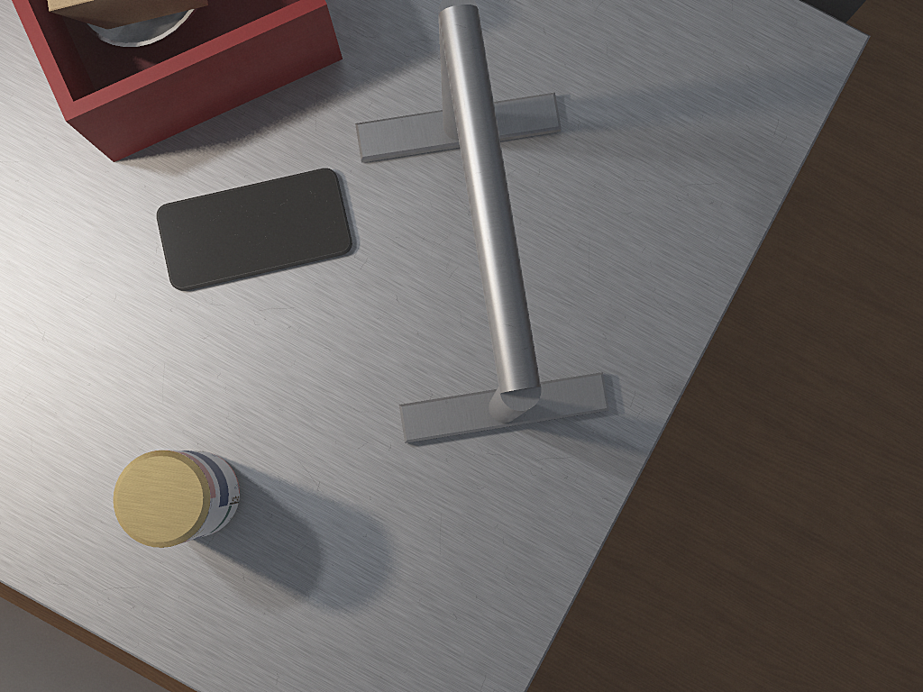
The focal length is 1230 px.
- the phone at (253,229) depth value (mm): 962
- the point at (384,129) to the can at (175,496) depth separation (mm): 136
- distant one of the point at (516,291), the point at (193,487): point at (193,487)
- viewer distance to the point at (788,339) (mm): 1582
